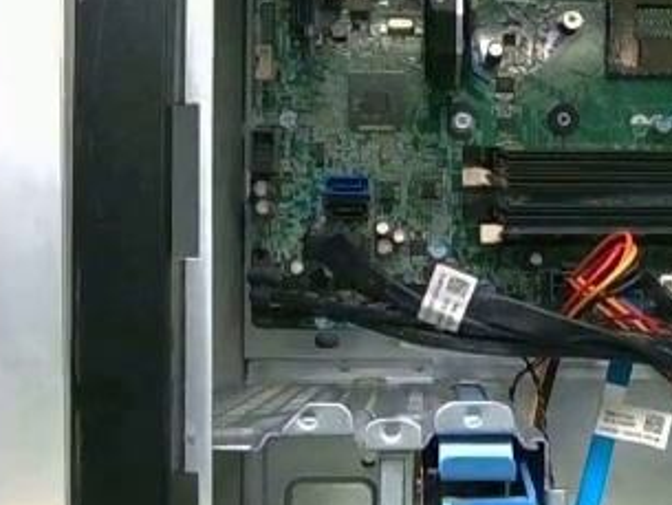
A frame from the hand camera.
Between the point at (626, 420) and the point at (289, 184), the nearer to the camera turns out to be the point at (626, 420).
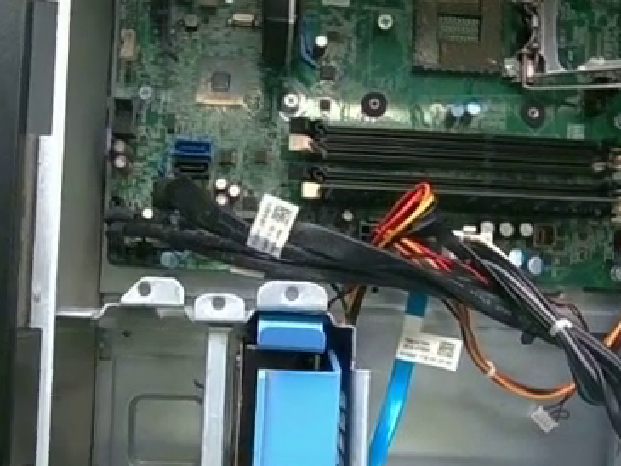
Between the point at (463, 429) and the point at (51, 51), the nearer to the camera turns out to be the point at (51, 51).
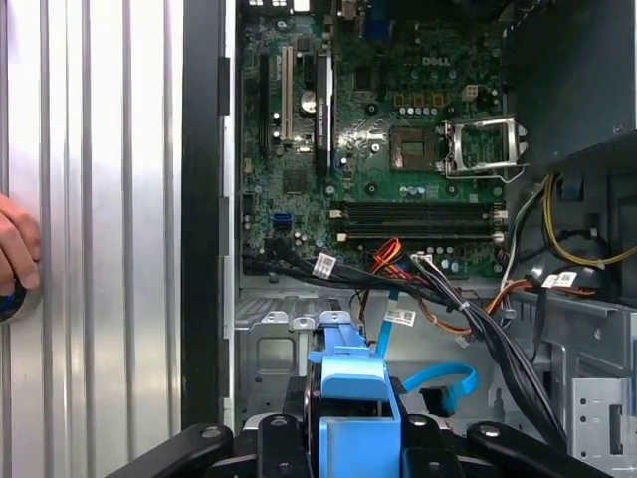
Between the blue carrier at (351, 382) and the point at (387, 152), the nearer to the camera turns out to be the blue carrier at (351, 382).
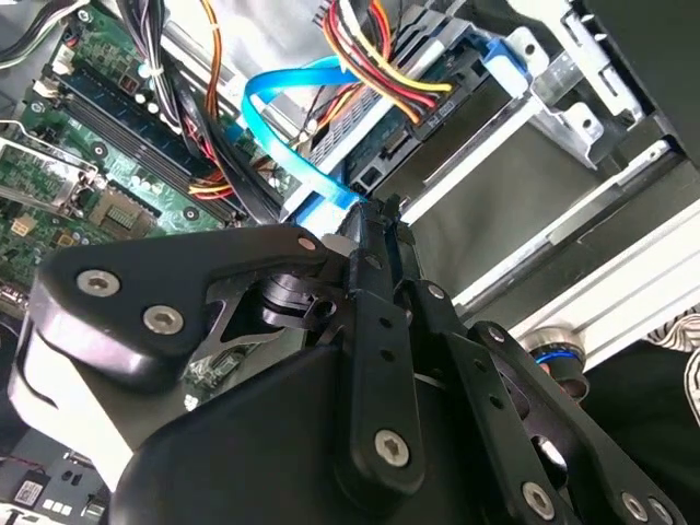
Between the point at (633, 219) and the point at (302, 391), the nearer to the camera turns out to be the point at (302, 391).
